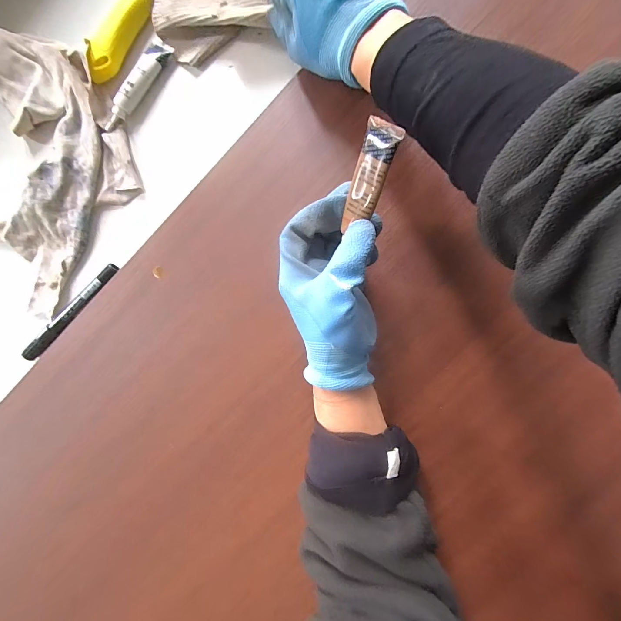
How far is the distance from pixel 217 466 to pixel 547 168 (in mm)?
367

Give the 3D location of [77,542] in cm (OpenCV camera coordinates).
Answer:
(-26.3, 26.2, 38.2)

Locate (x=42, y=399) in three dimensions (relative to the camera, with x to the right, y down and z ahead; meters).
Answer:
(-0.294, 0.098, 0.371)

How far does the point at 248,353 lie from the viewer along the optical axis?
1.149ft

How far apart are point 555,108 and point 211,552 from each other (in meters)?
0.471

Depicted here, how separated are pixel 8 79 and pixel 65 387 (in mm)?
351

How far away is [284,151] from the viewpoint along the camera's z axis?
347 millimetres

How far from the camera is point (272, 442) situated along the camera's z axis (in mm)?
350

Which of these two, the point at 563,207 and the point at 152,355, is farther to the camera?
the point at 152,355

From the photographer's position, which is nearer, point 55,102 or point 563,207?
point 563,207

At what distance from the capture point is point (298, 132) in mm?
344

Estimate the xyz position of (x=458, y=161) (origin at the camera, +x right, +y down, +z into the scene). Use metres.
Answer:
(0.098, -0.099, 0.224)

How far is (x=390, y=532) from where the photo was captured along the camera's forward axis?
0.848 feet

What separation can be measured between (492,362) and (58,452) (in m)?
0.472

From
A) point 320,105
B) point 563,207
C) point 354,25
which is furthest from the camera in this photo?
point 320,105

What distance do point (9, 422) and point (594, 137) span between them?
548mm

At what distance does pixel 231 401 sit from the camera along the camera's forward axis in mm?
351

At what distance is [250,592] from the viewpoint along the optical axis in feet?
1.187

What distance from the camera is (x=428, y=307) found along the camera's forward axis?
34.2 cm

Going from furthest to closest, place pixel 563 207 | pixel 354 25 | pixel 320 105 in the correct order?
1. pixel 320 105
2. pixel 354 25
3. pixel 563 207

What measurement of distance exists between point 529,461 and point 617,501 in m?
0.085

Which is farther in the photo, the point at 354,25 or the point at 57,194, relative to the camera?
the point at 57,194

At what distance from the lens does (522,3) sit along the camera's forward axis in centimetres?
32.4
